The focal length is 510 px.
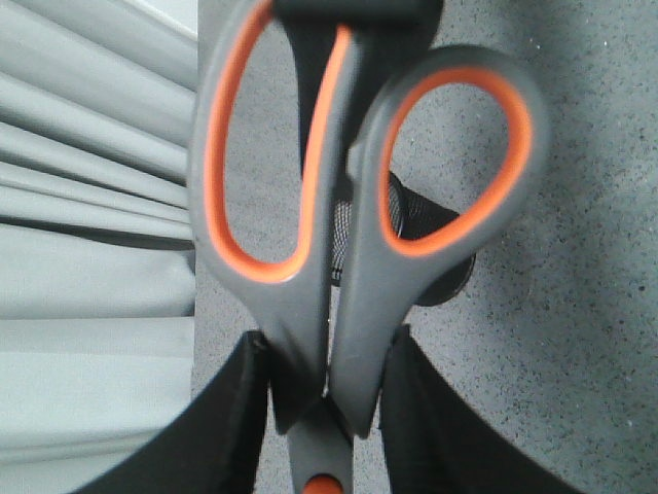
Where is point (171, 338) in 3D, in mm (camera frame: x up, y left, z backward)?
(-131, 187, -601)

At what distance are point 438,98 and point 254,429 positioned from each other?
41.8cm

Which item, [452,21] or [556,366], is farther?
[452,21]

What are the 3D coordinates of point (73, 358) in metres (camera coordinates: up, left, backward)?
(-0.130, 0.253, -0.506)

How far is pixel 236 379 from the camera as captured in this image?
0.089 meters

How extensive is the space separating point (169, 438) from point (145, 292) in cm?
61.5

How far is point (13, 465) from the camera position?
460 mm

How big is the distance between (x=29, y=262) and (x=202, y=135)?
1.772ft

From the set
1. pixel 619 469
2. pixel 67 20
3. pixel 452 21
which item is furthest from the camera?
pixel 67 20

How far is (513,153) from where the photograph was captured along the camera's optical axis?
0.107 m

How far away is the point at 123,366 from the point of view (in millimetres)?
542

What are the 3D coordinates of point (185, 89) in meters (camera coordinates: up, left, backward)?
(0.220, 0.231, -0.814)

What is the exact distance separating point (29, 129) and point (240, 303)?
328 mm

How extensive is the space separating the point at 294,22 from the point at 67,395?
1.677 ft

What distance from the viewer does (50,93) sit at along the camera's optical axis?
63.8 centimetres

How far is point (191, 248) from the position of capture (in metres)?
0.725

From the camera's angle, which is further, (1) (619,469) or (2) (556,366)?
(2) (556,366)

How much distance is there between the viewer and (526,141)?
0.105 m

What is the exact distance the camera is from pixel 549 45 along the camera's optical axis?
0.395 m

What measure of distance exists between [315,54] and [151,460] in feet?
0.252

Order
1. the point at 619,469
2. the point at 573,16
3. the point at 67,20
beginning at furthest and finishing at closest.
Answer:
the point at 67,20 → the point at 573,16 → the point at 619,469

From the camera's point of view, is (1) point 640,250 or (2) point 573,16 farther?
(2) point 573,16

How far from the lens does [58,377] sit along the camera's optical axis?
493mm
